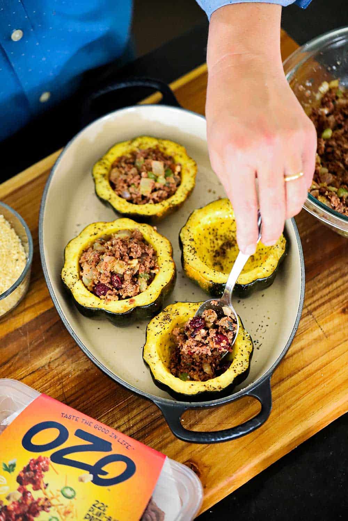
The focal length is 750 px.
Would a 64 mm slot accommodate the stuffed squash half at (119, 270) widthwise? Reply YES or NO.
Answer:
NO
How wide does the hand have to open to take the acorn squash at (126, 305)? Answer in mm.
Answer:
Roughly 114 mm
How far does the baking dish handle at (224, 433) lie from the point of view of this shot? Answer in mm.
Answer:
Roughly 680 mm
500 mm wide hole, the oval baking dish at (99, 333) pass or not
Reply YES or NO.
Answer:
YES
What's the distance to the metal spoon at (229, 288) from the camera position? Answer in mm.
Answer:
Roughly 761 mm
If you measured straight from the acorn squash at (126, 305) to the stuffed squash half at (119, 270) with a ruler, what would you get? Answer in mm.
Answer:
Roughly 37 mm
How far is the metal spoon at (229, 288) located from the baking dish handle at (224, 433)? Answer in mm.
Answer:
Roughly 152 mm
